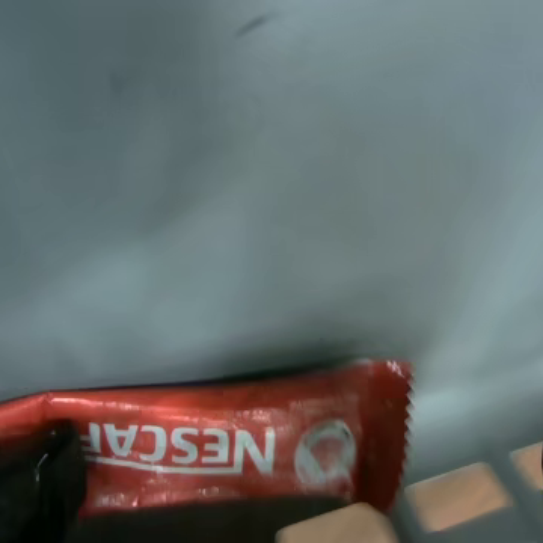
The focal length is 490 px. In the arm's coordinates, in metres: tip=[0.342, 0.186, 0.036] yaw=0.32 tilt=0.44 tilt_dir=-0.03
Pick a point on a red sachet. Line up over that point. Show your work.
Red sachet: at (214, 444)
Where the gripper would land: (297, 408)
Gap right in the image ≈ -0.017 m
Gap up in the image ≈ -0.004 m
Image right, in the arm's axes = (cos(yaw), sin(yaw)) = (cos(0.32), sin(0.32)) = (0.949, 0.315)
Image up, in the arm's axes = (-sin(yaw), cos(yaw)) = (-0.315, 0.949)
Move = gap right * image right + gap up * image up = -0.017 * (0.949, 0.315) + (-0.004) * (-0.315, 0.949) = (-0.015, -0.009) m
Target = tip + move = (0.342, 0.186) + (-0.015, -0.009) = (0.327, 0.177) m
Distance to move = sqrt((-0.015)^2 + (-0.009)^2) = 0.017 m
Lined up already (within 0.02 m)? 0.017 < 0.02, so yes
